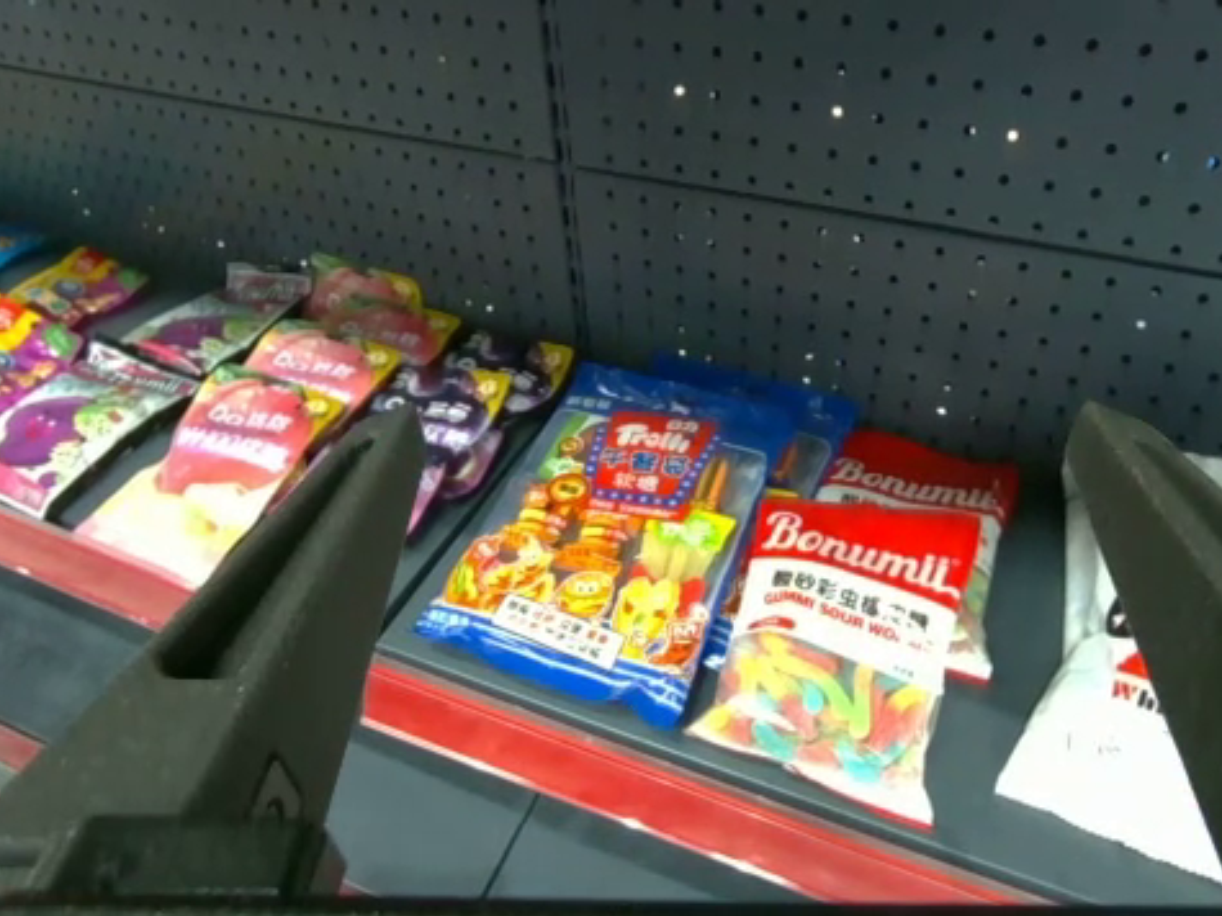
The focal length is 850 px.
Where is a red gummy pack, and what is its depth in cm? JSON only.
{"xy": [860, 569], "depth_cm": 47.0}
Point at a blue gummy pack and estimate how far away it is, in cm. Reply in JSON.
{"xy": [585, 587], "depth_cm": 47.6}
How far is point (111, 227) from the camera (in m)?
0.825
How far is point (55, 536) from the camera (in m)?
0.562
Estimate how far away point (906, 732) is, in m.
0.429
